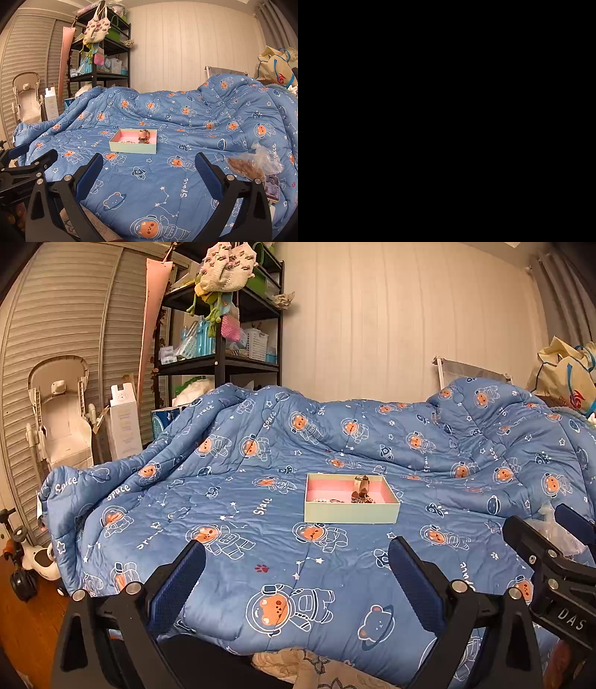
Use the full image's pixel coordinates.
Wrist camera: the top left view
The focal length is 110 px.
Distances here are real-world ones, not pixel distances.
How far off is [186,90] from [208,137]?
1153 mm

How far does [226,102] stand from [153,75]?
1.160m

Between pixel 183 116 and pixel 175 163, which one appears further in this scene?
pixel 183 116

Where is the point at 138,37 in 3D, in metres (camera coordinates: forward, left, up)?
(1.457, 0.167, 1.311)

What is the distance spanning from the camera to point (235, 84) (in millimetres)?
590

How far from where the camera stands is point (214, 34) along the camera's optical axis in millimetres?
1101

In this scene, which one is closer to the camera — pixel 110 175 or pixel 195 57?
pixel 110 175

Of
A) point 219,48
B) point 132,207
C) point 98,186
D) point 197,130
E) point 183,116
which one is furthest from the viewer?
point 219,48

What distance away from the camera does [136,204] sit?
0.221m

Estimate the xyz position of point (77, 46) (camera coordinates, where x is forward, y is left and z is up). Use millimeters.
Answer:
(1006, 881, 919)

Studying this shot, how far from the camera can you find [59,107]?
0.905 meters

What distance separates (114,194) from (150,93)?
815 millimetres

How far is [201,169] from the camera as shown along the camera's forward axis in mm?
93

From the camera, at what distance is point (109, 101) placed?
780mm

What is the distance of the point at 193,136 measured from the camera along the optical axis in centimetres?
52.0

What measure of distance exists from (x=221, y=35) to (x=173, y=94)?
1.349m

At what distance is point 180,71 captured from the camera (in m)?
1.441
